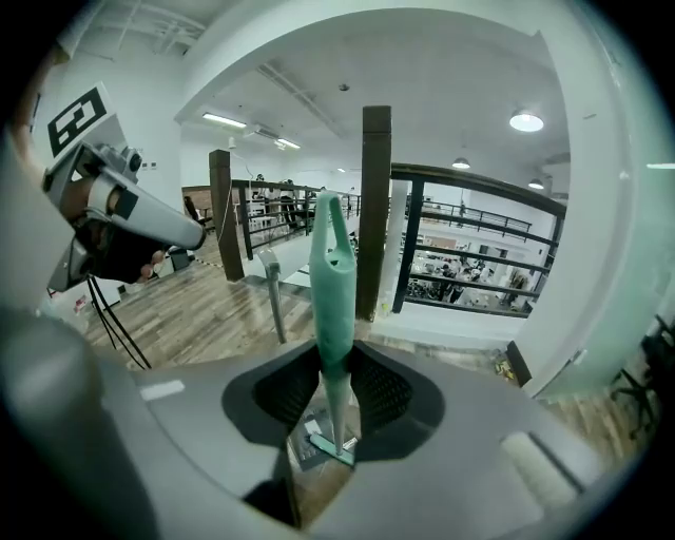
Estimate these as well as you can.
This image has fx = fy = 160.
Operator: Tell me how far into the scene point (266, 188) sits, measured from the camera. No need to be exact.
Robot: roughly 176 centimeters
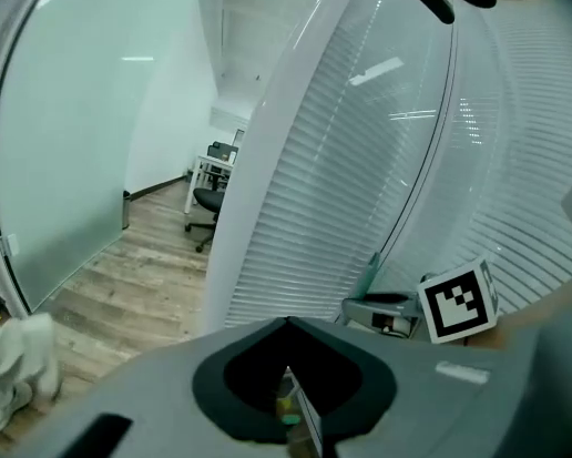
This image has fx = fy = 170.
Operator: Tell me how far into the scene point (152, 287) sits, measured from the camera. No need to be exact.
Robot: roughly 81 centimeters
